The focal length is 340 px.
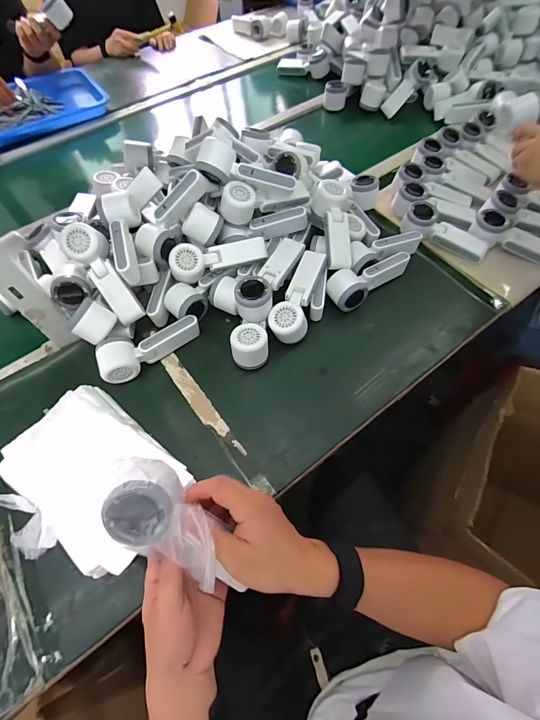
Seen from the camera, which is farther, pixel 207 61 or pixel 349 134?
pixel 207 61

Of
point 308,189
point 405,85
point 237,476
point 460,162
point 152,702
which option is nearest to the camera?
point 152,702

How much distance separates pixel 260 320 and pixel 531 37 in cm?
111.0

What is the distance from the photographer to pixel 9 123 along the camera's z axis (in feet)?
3.157

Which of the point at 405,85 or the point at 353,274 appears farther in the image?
the point at 405,85

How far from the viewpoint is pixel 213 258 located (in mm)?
592

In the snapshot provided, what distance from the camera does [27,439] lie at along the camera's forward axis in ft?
1.560

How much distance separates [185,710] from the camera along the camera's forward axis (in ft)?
0.961

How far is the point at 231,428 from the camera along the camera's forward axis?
1.694 ft

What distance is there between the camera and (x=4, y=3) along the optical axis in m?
1.089

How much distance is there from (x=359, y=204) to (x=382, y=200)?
0.285 feet

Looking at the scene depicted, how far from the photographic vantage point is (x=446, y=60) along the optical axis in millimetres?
912

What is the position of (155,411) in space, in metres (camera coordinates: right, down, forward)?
(-0.178, 0.079, 0.533)

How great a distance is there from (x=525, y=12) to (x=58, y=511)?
4.873 feet

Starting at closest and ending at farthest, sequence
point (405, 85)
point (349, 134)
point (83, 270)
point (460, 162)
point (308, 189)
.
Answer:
1. point (83, 270)
2. point (308, 189)
3. point (460, 162)
4. point (405, 85)
5. point (349, 134)

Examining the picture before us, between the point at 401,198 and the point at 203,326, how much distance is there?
481mm

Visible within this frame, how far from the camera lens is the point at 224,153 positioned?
563 mm

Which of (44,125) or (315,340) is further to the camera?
(44,125)

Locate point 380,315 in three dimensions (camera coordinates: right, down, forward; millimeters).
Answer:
(193, -78, 603)

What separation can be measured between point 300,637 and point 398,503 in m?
0.611

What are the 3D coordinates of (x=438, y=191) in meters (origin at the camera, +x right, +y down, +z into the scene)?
(0.353, -0.352, 0.720)

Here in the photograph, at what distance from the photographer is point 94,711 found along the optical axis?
0.515 metres

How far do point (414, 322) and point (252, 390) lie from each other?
1.028ft
